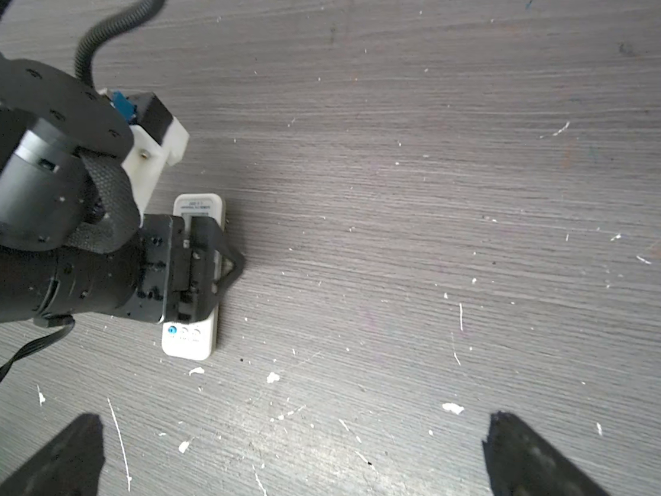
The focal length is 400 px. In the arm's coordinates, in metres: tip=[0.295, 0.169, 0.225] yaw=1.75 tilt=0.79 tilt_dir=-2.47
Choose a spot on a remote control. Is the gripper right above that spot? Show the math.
Remote control: pixel (187, 338)
Spot straight below the gripper: (426, 341)
Gap right in the image ≈ -0.192 m
Gap up in the image ≈ -0.001 m
Image right, in the arm's axes = (cos(yaw), sin(yaw)) = (cos(1.75), sin(1.75)) = (-0.178, 0.984)
Image up, in the arm's axes = (-sin(yaw), cos(yaw)) = (-0.984, -0.178)
Move = gap right · image right + gap up · image up = -0.192 · (-0.178, 0.984) + (-0.001) · (-0.984, -0.178) = (0.035, -0.189) m
New position = tip + move = (0.295, 0.169) + (0.035, -0.189) = (0.330, -0.020) m
Length of the move = √(0.035² + (-0.189)²) = 0.192 m
Lined up (within 0.02 m)? 0.192 ≥ 0.02, so no
